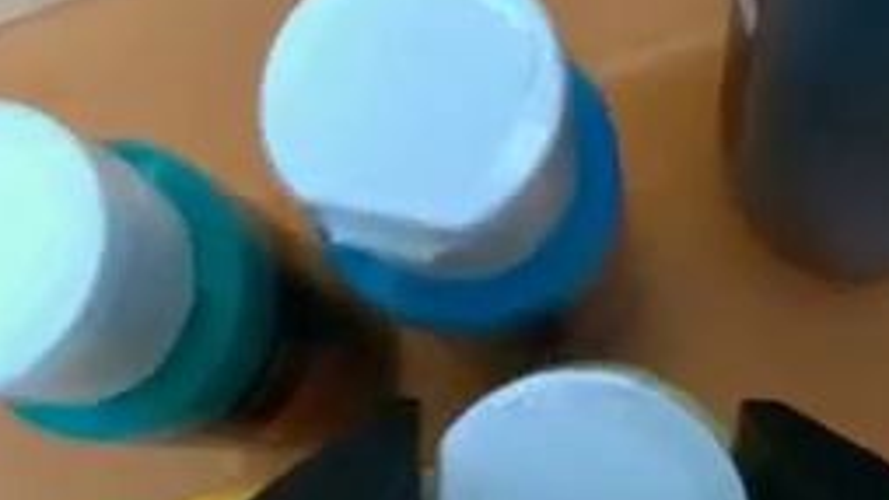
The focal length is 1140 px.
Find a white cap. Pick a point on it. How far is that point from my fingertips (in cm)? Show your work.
Where the fingertips would meet: at (594, 453), depth ≈ 10.9 cm
White cap: at (12, 253), depth ≈ 9.8 cm
Ahead = object depth − fingertip depth = 9.8 − 10.9 = -1.1 cm
Right of the fingertips ≈ -5.1 cm
Down from the fingertips ≈ -1.9 cm
Distance = √(ahead² + right² + down²) = √((-1.1)² + (-5.1)² + (-1.9)²) = 5.6 cm
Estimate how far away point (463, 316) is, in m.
0.115
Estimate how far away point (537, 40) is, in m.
0.093
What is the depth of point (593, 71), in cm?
19.9
